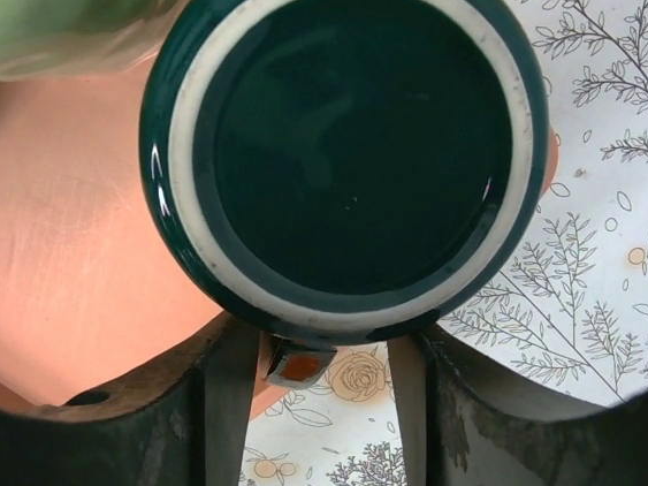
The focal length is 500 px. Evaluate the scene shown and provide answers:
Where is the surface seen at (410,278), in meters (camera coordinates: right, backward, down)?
(0.018, -0.104, 0.007)

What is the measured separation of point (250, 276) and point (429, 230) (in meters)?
0.037

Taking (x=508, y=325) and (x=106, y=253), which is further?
(x=508, y=325)

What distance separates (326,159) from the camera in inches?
3.79

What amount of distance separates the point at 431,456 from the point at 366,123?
0.060m

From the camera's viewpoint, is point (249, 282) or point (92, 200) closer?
point (249, 282)

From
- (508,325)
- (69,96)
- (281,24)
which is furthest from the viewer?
(508,325)

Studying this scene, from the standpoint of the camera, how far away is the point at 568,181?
211 millimetres

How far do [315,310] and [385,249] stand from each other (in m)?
0.019

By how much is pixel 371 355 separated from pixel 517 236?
0.138m

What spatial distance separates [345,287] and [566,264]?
0.160 metres

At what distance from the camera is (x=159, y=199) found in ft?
0.302

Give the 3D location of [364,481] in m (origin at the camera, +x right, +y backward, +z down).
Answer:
(0.021, -0.253, 0.122)

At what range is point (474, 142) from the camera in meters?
0.097

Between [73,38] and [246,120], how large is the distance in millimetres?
42

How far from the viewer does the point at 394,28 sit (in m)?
0.088

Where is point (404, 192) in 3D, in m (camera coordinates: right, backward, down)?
(0.016, -0.100, -0.010)

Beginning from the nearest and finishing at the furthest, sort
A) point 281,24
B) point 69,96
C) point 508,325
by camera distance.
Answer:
point 281,24
point 69,96
point 508,325

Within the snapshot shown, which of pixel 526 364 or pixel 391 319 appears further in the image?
pixel 526 364

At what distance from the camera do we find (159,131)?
0.088 meters

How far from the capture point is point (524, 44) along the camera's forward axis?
0.092 m

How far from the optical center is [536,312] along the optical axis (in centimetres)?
23.1

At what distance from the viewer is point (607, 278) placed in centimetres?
22.9
